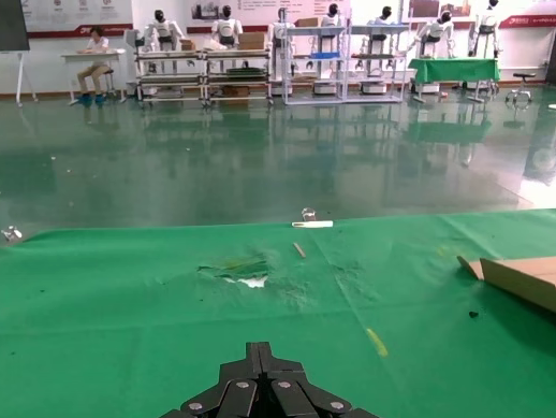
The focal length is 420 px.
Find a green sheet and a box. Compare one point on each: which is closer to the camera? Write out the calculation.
Green sheet: pixel (430, 70), depth ≈ 509.2 cm
Box: pixel (552, 282), depth ≈ 45.2 cm
Depths: 45.2 < 509.2
Closer: box
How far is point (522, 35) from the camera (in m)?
5.450
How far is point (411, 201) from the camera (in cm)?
261.6
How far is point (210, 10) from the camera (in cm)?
521.0
